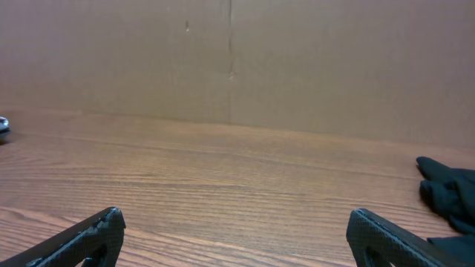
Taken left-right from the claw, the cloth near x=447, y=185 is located 31.5 centimetres to the right.
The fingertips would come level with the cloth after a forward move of 22.1 centimetres.
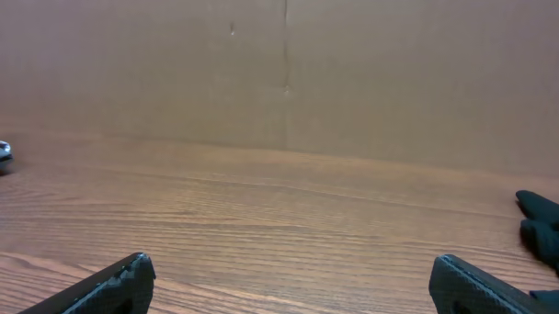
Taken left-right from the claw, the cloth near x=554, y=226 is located 31.6 centimetres to the right.
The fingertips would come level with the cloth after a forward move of 22.2 centimetres.
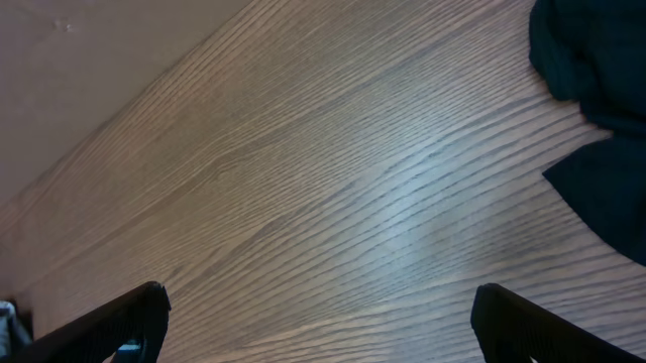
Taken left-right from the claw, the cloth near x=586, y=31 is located 19.9 centimetres to the right.
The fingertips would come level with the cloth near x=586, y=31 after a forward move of 19.7 centimetres.
